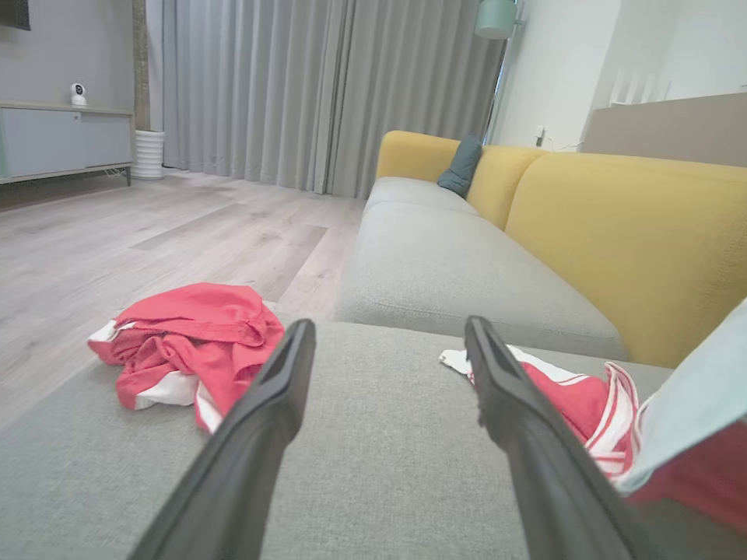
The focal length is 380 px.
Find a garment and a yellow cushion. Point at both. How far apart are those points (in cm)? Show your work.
Garment: at (191, 341), depth: about 33.8 cm
Yellow cushion: at (665, 234), depth: about 72.9 cm
Difference across the image: about 73.9 cm
Depth difference = 72.9 - 33.8 = 39.1 cm
Straight-line distance = sqrt(difference across the image^2 + depth difference^2) = sqrt(73.9^2 + 39.1^2) = 83.6 cm
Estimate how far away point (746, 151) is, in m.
0.919
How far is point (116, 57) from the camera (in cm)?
275.4
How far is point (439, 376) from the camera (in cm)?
40.8
